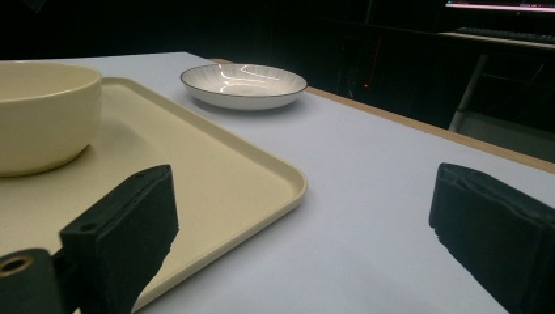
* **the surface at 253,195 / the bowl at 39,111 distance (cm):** 15.1
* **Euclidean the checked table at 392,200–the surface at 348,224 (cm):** no checked table in view
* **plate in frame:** yes
